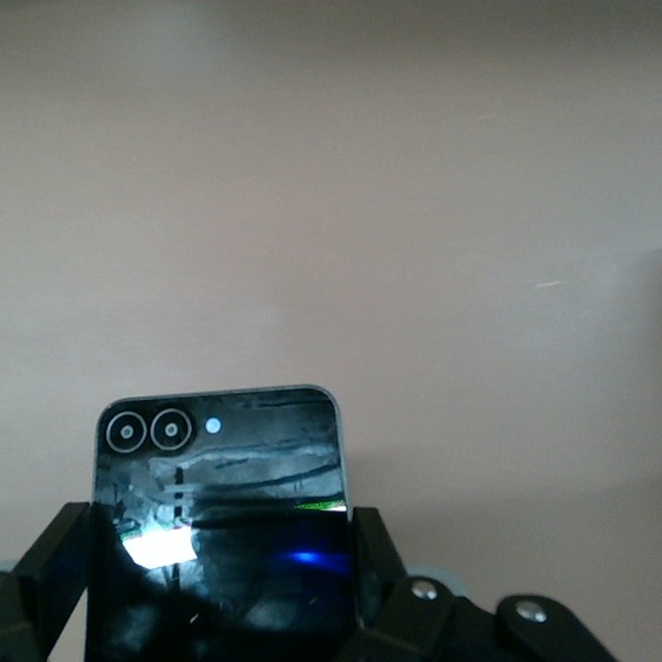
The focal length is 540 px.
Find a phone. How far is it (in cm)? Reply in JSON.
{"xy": [222, 555], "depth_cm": 14.5}
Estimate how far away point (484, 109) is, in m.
0.40
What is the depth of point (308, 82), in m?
0.39
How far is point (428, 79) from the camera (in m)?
0.40
